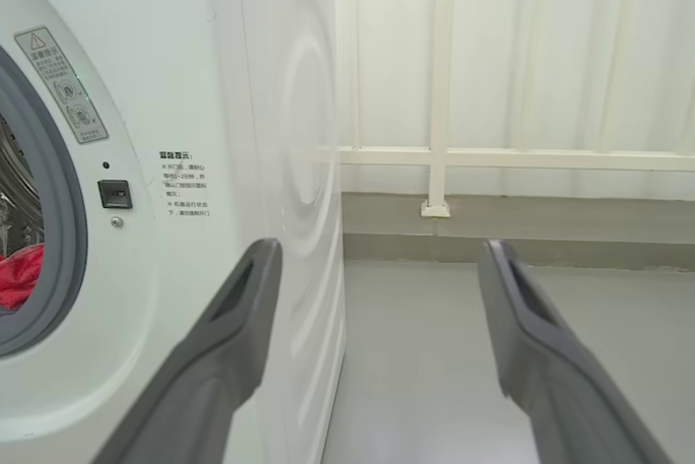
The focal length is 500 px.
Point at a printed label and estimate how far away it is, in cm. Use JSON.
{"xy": [37, 43], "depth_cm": 32.0}
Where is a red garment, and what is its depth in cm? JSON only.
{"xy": [5, 273], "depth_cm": 45.9}
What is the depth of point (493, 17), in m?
1.083
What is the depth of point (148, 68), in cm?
30.0
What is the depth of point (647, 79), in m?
1.089
